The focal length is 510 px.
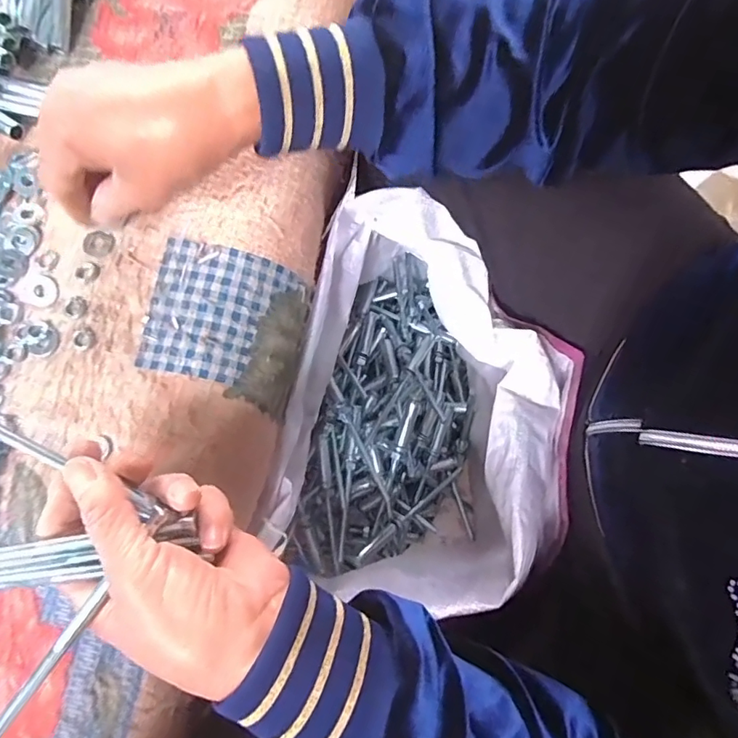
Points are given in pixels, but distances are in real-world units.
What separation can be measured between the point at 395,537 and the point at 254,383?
22.7 cm

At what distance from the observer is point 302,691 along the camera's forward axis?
206mm

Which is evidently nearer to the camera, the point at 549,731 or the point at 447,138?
the point at 549,731

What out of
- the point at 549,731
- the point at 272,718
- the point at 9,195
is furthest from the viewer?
the point at 9,195

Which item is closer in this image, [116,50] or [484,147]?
[484,147]

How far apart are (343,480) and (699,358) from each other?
1.045 feet

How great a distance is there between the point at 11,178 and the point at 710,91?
40.0 centimetres

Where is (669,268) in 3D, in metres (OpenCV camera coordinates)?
(0.180, -0.060, 0.306)

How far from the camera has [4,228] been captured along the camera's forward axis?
0.325 meters

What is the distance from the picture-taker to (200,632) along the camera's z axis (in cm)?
20.4

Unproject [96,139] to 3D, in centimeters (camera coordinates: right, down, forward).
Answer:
(-13.2, -11.2, 24.8)

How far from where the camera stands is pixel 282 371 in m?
0.333

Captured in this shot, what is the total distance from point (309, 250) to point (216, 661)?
0.833ft

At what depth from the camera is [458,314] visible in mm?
413

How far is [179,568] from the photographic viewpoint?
0.704 feet

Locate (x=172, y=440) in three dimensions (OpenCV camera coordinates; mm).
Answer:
(-110, 40, 287)

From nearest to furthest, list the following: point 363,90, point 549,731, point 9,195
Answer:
point 549,731
point 363,90
point 9,195

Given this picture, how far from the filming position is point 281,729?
20.3 centimetres

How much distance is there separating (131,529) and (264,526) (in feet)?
0.512

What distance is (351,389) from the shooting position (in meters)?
0.506

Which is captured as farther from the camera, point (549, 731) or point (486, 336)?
point (486, 336)

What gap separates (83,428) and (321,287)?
7.20 inches

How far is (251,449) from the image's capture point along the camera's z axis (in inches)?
12.53
